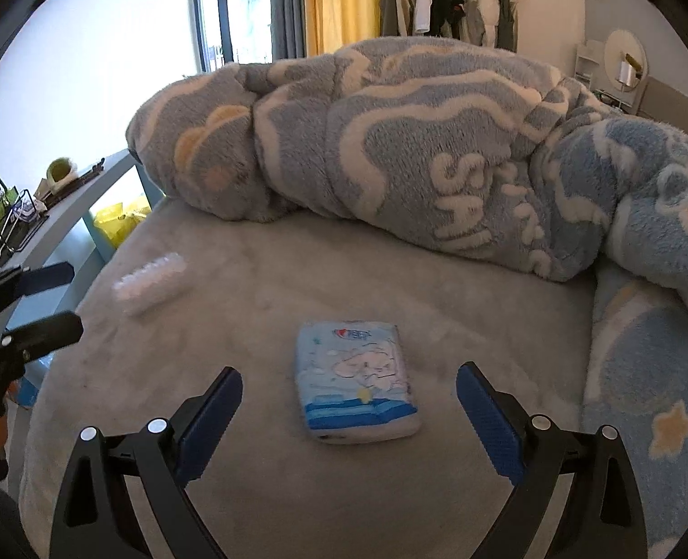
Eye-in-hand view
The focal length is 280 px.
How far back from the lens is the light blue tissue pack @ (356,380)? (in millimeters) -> 127
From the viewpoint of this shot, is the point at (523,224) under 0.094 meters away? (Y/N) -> N
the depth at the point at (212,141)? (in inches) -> 7.6
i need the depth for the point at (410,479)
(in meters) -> 0.103
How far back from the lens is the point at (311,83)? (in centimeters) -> 20.3
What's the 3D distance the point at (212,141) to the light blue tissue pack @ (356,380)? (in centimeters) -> 21.1
